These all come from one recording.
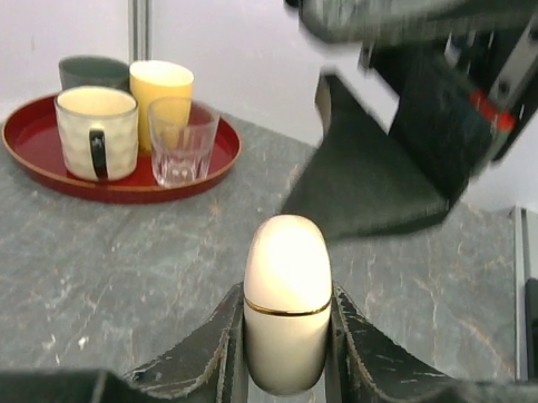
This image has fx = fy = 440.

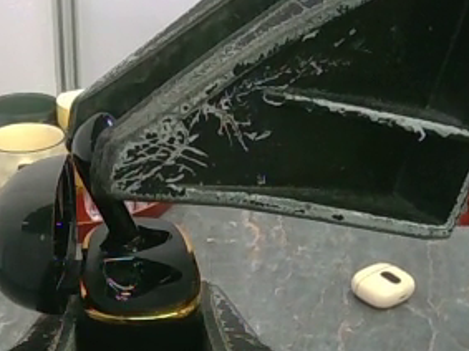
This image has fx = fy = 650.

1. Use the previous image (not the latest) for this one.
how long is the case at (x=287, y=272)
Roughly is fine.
0.05m
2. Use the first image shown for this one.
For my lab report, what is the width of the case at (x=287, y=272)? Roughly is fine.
0.02m
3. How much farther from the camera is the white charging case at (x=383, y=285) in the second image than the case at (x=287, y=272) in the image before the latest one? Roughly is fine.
0.47m
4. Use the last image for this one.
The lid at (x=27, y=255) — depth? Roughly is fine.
0.11m
